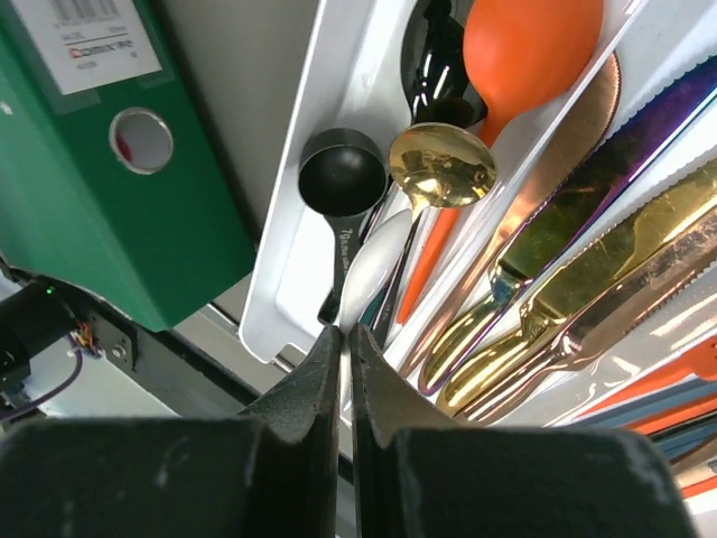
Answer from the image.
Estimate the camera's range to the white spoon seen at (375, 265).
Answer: Roughly 0.140 meters.
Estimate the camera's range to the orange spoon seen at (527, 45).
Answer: Roughly 0.129 meters.
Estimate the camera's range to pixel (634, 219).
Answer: Roughly 0.155 meters.
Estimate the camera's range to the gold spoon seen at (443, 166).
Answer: Roughly 0.143 meters.
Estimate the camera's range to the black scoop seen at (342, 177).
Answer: Roughly 0.184 meters.
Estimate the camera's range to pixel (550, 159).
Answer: Roughly 0.159 meters.
